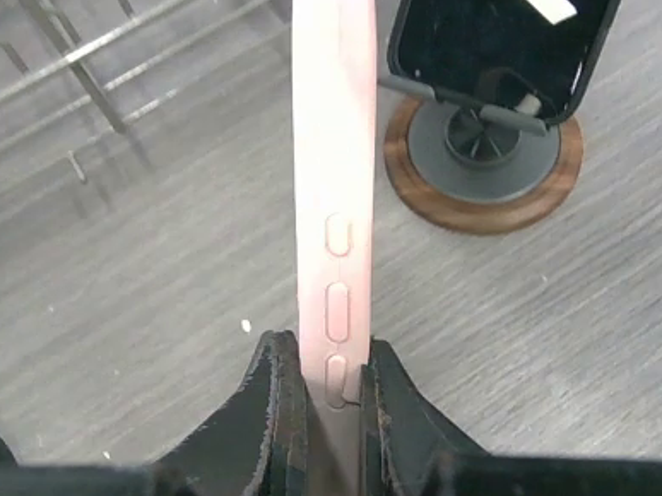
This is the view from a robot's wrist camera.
<question>Compare point (295, 428) with point (491, 440): which one is closer to the camera?</question>
<answer>point (295, 428)</answer>
<question>What's the depth of point (269, 459) in this frame, in cm? Just the number.</question>
<answer>8.1</answer>
<question>Estimate the camera's range to point (183, 462). In cm, please. Just the number.</question>
<answer>8.1</answer>
<question>Depth to point (125, 416), please. In cm, please. Just the number.</question>
<answer>28.9</answer>
<question>Find the depth of point (127, 277). In cm, please. Just the number.</question>
<answer>32.0</answer>
<question>what depth is point (255, 262) at
In cm, please. Just the number.</question>
<answer>31.5</answer>
<question>In three-dimensional space, how far apart are point (183, 462) and point (269, 459), in cm? Just the number.</question>
<answer>1.0</answer>
